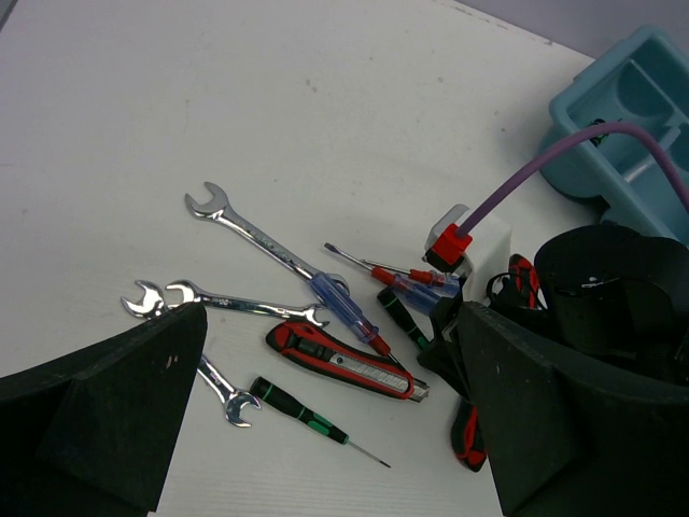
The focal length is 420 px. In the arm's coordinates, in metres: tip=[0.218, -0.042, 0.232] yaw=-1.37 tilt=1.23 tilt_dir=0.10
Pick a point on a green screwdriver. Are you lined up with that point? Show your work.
Green screwdriver: pixel (262, 388)
Spot straight below the gripper: (264, 369)
Gap right in the picture ≈ -0.001 m
Gap up in the picture ≈ -0.017 m
Picture right, in the arm's axes = (cos(yaw), sin(yaw)) = (cos(-1.37), sin(-1.37)) = (0.199, -0.980)
Picture up, in the arm's axes = (-sin(yaw), cos(yaw)) = (0.980, 0.199)
Move = gap right × picture right + gap up × picture up = -0.001 × (0.199, -0.980) + (-0.017) × (0.980, 0.199) = (-0.017, -0.002) m
New position = tip + move = (0.218, -0.042) + (-0.017, -0.002) = (0.201, -0.044) m
Distance to move = √((-0.017)² + (-0.002)²) = 0.017 m
Lined up (within 0.02 m)? 0.017 < 0.02, so yes
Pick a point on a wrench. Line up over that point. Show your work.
Wrench: pixel (192, 293)
Spot straight below the gripper: (264, 369)
Gap right in the picture ≈ -0.067 m
Gap up in the picture ≈ 0.065 m
Picture right, in the arm's axes = (cos(yaw), sin(yaw)) = (cos(-1.37), sin(-1.37)) = (0.199, -0.980)
Picture up, in the arm's axes = (-sin(yaw), cos(yaw)) = (0.980, 0.199)
Move = gap right × picture right + gap up × picture up = -0.067 × (0.199, -0.980) + 0.065 × (0.980, 0.199) = (0.050, 0.079) m
New position = tip + move = (0.218, -0.042) + (0.050, 0.079) = (0.268, 0.037) m
Distance to move = √(0.050² + 0.079²) = 0.093 m
Lined up to begin with (within 0.02 m)? 0.093 ≥ 0.02, so no
